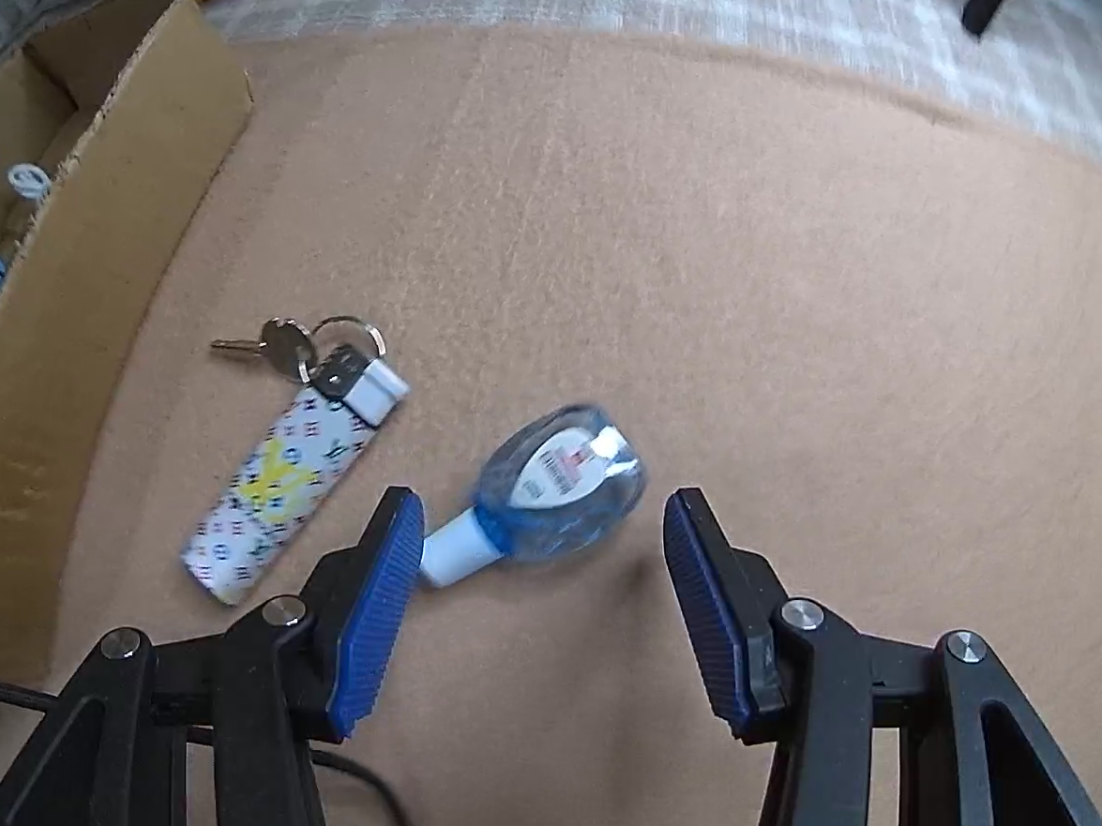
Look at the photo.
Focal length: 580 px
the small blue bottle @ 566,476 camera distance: 0.12 m
